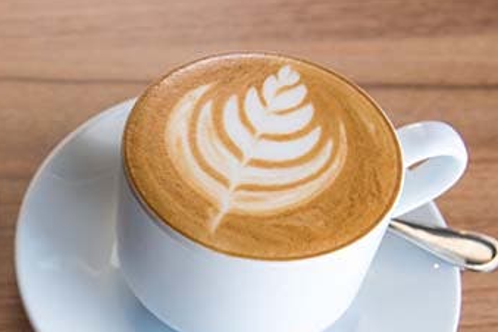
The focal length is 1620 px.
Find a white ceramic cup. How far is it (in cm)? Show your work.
Location: (269, 284)
Opposite edges: (143, 304), (463, 169)
Span in the image = √((463 − 143)² + (304 − 169)²) = 347 px
Actual span ≈ 11.1 cm
Depth = focal length × actual span / span in the image = 1620 × 11.1 / 347 = 51.8 cm
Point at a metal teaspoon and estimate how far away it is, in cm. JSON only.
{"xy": [453, 244], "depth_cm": 56.8}
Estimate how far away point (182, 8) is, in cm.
67.6
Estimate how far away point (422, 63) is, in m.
0.652
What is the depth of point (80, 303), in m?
0.554
